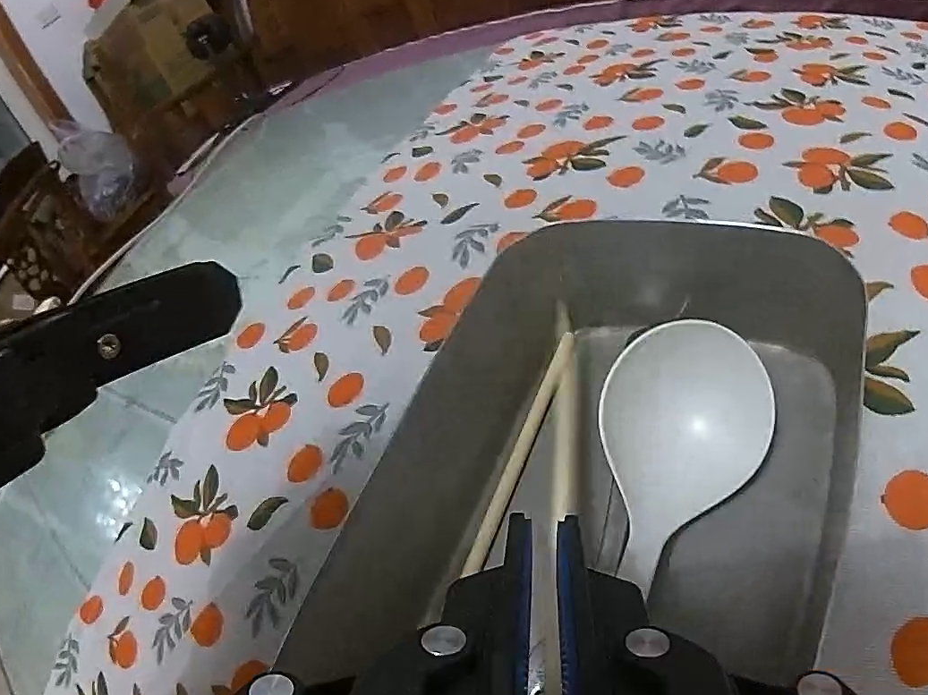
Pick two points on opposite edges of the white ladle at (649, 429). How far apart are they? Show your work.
Actual size ~ 5.1 cm
Opposite edges: (602, 390), (728, 497)
Size in the image = sqrt((728 - 602)**2 + (497 - 390)**2) = 165 px
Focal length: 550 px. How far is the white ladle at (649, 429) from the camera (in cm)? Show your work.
Distance = focal length * actual size / size in the image = 550 * 5.1 / 165 = 17.0 cm
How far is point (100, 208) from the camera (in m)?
1.216
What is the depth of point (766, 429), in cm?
15.9
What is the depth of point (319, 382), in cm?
26.8
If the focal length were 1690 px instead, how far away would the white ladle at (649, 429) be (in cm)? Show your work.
Distance = focal length * actual size / size in the image = 1690 * 5.1 / 165 = 52.2 cm
